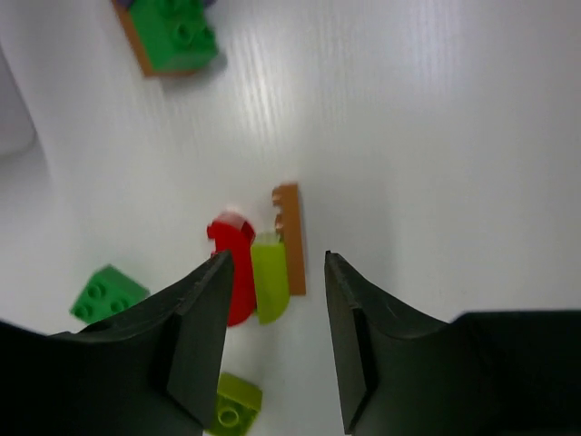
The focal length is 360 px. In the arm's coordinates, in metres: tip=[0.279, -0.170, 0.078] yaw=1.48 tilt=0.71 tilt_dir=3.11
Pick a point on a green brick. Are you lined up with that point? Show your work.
Green brick: at (178, 40)
Spot straight below the gripper: (285, 238)
Gap right in the image ≈ -0.049 m
Gap up in the image ≈ 0.100 m
Image right, in the arm's axes = (cos(yaw), sin(yaw)) = (cos(1.48), sin(1.48)) = (0.091, 0.996)
Image up, in the arm's axes = (-sin(yaw), cos(yaw)) = (-0.996, 0.091)
Move = gap right × image right + gap up × image up = -0.049 × (0.091, 0.996) + 0.100 × (-0.996, 0.091) = (-0.104, -0.040) m
Target = tip + move = (0.279, -0.170) + (-0.104, -0.040) = (0.175, -0.210) m
Distance to move = √((-0.104)² + (-0.040)²) = 0.111 m
Lined up (within 0.02 m)? 0.111 ≥ 0.02, so no
